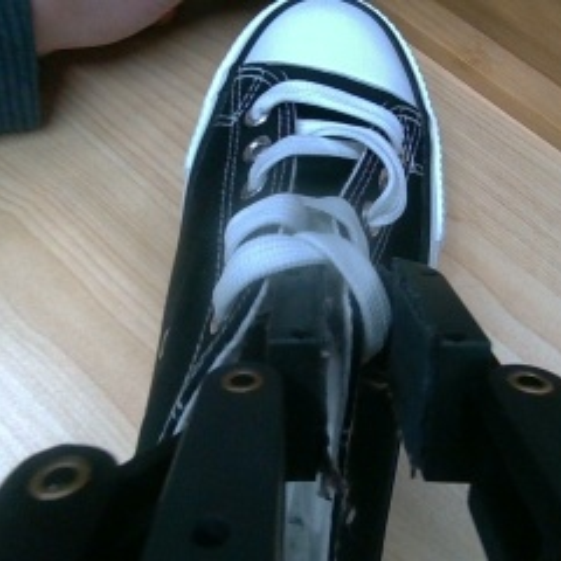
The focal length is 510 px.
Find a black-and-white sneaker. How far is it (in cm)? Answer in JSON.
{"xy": [314, 192], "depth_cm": 13.6}
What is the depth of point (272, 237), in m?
0.105
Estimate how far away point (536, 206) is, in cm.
21.3
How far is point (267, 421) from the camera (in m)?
0.065
